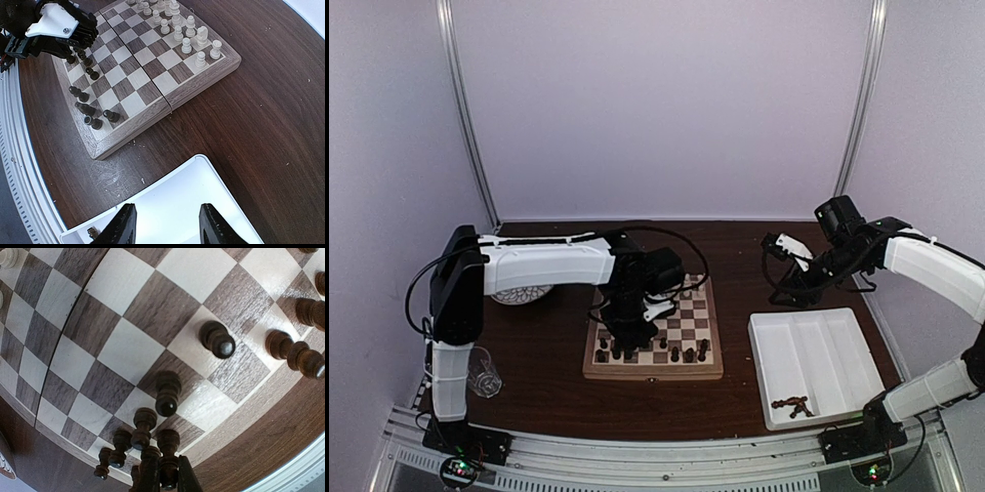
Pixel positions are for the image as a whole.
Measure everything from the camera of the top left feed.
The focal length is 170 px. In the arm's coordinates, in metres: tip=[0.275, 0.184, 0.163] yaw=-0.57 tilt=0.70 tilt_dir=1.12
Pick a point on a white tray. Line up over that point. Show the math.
White tray: pixel (172, 198)
Where the gripper would land: (178, 186)
Error right in the image ≈ -0.008 m
Error up in the image ≈ -0.017 m
Image right, in the arm's axes = (cos(yaw), sin(yaw)) = (cos(-0.57), sin(-0.57)) = (0.842, -0.540)
Image up, in the arm's axes = (-sin(yaw), cos(yaw)) = (0.540, 0.842)
Move = error right × image right + error up × image up = -0.008 × (0.842, -0.540) + (-0.017) × (0.540, 0.842) = (-0.016, -0.010) m
Goal = tip + move = (0.275, 0.184) + (-0.016, -0.010) = (0.259, 0.174) m
Distance to move = √((-0.016)² + (-0.010)²) = 0.019 m
Lined up before moving (within 0.02 m)? 0.019 < 0.02, so yes
